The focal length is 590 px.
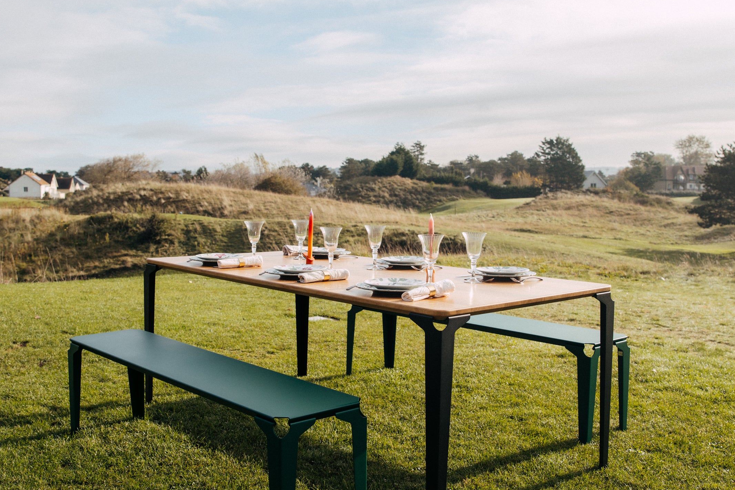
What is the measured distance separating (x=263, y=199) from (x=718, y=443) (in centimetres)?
1967

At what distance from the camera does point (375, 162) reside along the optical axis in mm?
50232

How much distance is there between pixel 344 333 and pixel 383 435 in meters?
2.88

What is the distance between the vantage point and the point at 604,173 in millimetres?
78949

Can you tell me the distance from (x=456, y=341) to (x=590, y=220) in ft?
98.7

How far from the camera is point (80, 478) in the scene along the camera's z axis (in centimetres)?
296

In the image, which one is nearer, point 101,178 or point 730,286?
point 730,286

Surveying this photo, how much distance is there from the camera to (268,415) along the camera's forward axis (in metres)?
2.27

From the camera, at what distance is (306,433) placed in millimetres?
3720

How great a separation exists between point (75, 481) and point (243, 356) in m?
2.56

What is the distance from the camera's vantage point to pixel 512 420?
4.03 meters

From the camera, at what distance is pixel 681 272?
572 inches

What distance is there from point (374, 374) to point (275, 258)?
4.51ft

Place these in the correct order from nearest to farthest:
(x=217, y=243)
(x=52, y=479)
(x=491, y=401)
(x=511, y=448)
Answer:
1. (x=52, y=479)
2. (x=511, y=448)
3. (x=491, y=401)
4. (x=217, y=243)

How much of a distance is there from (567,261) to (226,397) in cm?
1423

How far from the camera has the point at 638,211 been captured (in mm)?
37144

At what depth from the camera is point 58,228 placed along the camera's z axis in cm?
1595

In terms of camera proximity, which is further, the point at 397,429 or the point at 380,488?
the point at 397,429

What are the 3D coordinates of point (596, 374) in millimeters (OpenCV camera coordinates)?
(1300, 743, 3459)

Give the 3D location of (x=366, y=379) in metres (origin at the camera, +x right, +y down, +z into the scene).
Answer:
(-0.02, 1.10, 4.82)

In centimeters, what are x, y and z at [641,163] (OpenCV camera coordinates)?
(3093, -917, 7023)

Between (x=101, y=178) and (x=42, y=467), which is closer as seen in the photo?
(x=42, y=467)

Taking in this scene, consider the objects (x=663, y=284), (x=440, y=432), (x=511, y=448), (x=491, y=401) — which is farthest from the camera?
(x=663, y=284)
